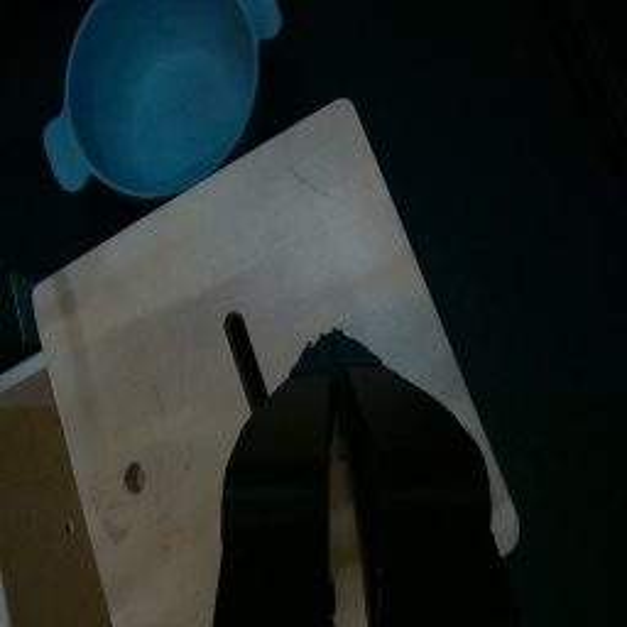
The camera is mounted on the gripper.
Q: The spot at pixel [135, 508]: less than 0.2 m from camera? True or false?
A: True
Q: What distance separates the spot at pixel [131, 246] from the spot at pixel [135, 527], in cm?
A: 8.0 cm
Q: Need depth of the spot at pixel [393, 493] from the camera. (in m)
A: 0.072 m
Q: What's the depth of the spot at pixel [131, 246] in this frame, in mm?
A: 153 mm
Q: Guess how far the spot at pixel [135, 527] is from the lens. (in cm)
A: 13.8 cm
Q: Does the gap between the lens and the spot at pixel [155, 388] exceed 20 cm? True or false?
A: False
